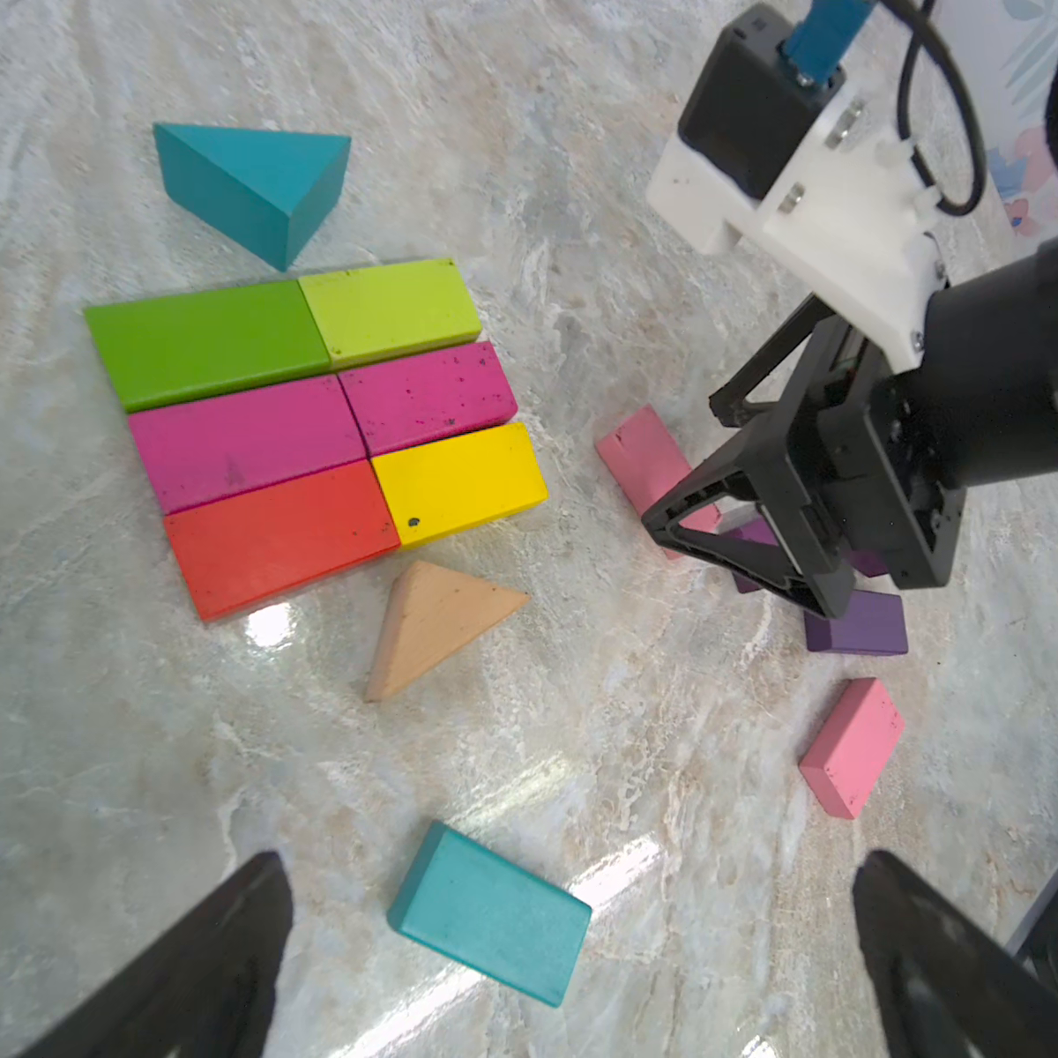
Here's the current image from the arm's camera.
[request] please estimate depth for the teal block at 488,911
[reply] approx. 18.6 centimeters
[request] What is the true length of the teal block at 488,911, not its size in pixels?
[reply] approx. 6.3 centimeters
